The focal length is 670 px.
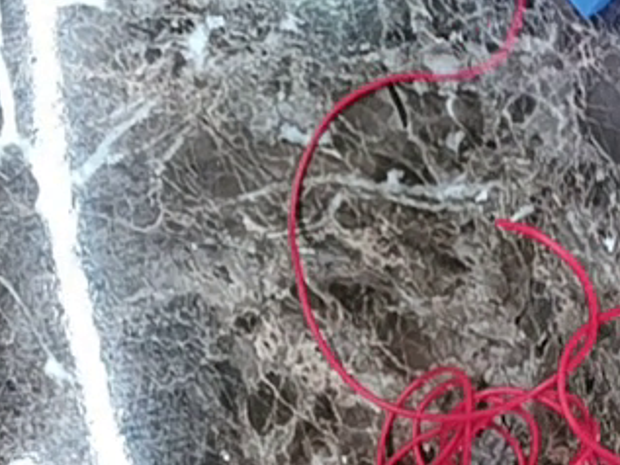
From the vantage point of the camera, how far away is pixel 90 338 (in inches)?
7.99

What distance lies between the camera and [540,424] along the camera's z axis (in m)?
0.194

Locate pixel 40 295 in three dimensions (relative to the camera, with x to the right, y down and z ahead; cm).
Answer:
(-8.7, 2.1, 20.5)

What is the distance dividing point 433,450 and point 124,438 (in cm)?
9.5

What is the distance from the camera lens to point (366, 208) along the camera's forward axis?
0.665ft

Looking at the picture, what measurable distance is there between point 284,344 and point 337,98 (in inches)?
3.04

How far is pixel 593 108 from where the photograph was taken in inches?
7.96

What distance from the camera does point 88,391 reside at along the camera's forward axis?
20.1cm

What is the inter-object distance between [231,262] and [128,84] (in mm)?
67

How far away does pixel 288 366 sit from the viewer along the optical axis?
199 mm

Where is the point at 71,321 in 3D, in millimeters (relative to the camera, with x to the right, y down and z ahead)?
(-76, 29, 204)

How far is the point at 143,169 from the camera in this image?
20.7 cm

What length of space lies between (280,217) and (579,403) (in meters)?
0.110

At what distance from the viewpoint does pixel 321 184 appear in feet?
0.669

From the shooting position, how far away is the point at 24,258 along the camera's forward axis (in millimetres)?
206

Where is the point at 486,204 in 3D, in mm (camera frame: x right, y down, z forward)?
(54, -8, 201)

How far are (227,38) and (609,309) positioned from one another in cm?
15.0
